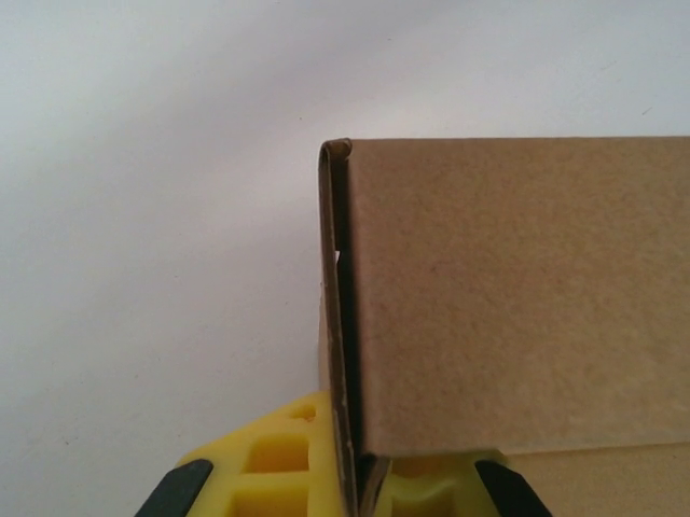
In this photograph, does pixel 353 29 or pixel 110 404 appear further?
pixel 353 29

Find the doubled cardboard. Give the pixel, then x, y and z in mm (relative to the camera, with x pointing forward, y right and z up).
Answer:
[518,291], at (70, 29, -5)

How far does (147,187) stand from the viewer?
0.17 metres

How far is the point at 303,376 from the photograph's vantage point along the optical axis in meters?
0.14

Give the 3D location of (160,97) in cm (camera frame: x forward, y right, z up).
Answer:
(18.6, -8.0, 7.1)

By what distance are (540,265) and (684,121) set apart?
20.0 centimetres

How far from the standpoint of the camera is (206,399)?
132 mm

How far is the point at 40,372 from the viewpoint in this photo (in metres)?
0.13

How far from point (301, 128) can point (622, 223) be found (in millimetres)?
137

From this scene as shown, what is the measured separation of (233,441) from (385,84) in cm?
17.6

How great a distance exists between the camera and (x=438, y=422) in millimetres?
62

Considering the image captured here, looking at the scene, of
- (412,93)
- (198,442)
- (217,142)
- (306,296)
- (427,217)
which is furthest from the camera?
(412,93)

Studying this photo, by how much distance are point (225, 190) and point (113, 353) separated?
7.1 cm

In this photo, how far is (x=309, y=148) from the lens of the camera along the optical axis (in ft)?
0.59

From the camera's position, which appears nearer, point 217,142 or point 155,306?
point 155,306

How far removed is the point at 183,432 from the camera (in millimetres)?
128

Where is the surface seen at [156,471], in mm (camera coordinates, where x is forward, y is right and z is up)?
(123, -54, -62)

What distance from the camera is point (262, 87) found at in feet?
0.63
